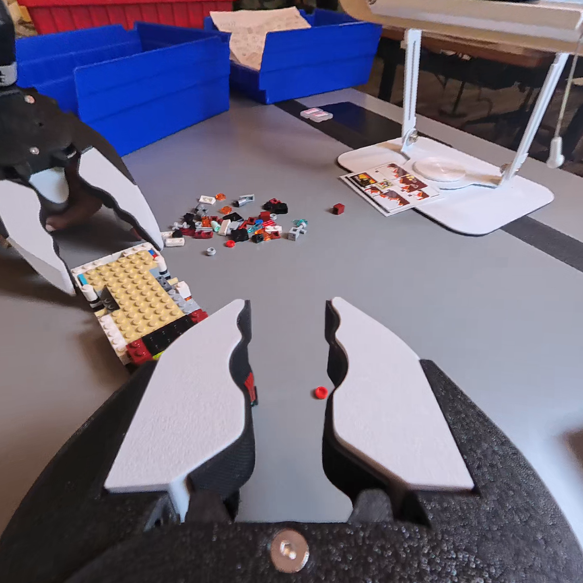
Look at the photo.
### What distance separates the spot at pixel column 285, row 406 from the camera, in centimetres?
19.5 centimetres

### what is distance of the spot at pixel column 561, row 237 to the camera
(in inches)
13.2 inches

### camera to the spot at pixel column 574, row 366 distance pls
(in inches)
8.6 inches

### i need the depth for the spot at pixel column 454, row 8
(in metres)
0.292 metres

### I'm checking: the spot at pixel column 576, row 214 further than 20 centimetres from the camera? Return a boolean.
true

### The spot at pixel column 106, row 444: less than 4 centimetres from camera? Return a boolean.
false

